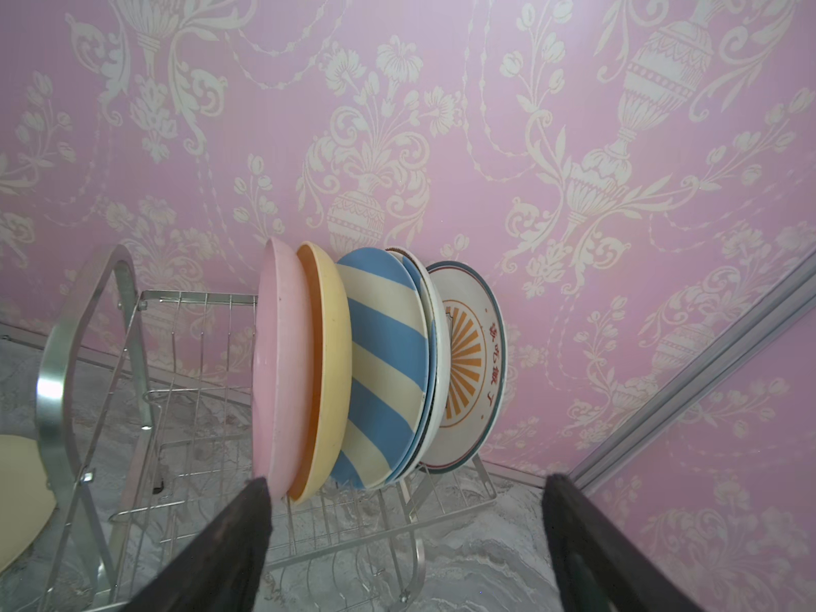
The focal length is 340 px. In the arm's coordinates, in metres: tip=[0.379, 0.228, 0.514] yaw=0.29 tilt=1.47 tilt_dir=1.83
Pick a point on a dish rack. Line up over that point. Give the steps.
Dish rack: at (56, 381)
Where the gripper would land: below the picture
Gap right in the picture ≈ -0.170 m
Gap up in the picture ≈ 0.088 m
Picture right, in the arm's axes = (cos(yaw), sin(yaw)) = (cos(0.29), sin(0.29)) = (0.958, 0.286)
Picture up, in the arm's axes = (-sin(yaw), cos(yaw)) = (-0.286, 0.958)
Move = gap right × picture right + gap up × picture up = -0.170 × (0.958, 0.286) + 0.088 × (-0.286, 0.958) = (-0.188, 0.036) m
Target = tip + move = (0.379, 0.228) + (-0.188, 0.036) = (0.191, 0.264) m
Distance to move = √((-0.188)² + 0.036²) = 0.191 m
Lined up before the move (within 0.02 m)? 0.191 ≥ 0.02, so no
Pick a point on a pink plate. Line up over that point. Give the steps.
Pink plate: at (278, 360)
Where the gripper would land: below the picture
Gap right in the picture ≈ -0.055 m
Gap up in the picture ≈ 0.099 m
Picture right, in the arm's axes = (cos(yaw), sin(yaw)) = (cos(0.29), sin(0.29)) = (0.958, 0.286)
Picture up, in the arm's axes = (-sin(yaw), cos(yaw)) = (-0.286, 0.958)
Move = gap right × picture right + gap up × picture up = -0.055 × (0.958, 0.286) + 0.099 × (-0.286, 0.958) = (-0.081, 0.079) m
Target = tip + move = (0.379, 0.228) + (-0.081, 0.079) = (0.298, 0.307) m
Distance to move = √((-0.081)² + 0.079²) = 0.113 m
Lined up before the move (within 0.02 m)? 0.113 ≥ 0.02, so no
